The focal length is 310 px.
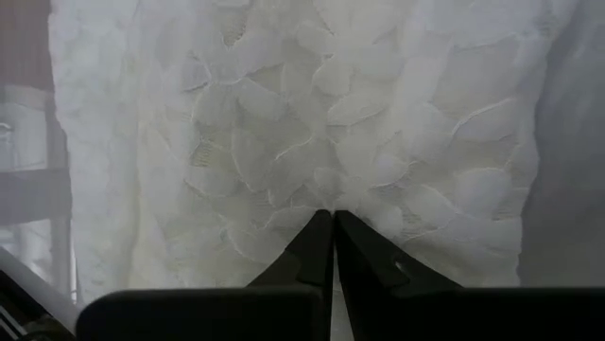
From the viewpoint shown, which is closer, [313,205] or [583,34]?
[583,34]

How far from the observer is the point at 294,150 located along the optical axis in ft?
0.365

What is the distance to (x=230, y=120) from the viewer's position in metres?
0.117

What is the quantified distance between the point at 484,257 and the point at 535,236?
0.015 metres

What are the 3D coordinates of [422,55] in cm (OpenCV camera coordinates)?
(3.4, -3.4, 8.9)

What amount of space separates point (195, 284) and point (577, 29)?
0.507 feet

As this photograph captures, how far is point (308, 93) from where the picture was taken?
10.6 cm

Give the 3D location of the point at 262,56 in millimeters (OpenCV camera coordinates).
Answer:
(-15, -42, 109)

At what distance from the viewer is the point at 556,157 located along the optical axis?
0.081m

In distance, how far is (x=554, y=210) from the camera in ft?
0.274

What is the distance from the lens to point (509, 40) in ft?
0.262

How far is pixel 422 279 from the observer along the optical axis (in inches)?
2.40

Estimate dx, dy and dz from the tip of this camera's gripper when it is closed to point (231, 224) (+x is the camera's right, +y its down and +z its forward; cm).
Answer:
(-4.0, 0.2, 1.4)

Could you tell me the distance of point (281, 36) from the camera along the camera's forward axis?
0.106 metres

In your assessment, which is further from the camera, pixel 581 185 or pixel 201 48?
pixel 201 48

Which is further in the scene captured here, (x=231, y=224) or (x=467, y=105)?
(x=231, y=224)

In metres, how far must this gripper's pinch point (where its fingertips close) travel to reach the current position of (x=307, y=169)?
0.023

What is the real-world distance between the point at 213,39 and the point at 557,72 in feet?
0.361

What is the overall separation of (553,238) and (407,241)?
3.9cm

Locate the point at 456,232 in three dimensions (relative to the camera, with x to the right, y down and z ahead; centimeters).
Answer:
(4.5, 1.7, 9.0)

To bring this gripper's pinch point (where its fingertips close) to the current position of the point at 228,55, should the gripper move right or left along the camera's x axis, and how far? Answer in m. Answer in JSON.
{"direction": "left", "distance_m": 0.039}

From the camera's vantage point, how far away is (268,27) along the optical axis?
0.107 m

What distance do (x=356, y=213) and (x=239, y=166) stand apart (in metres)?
0.048
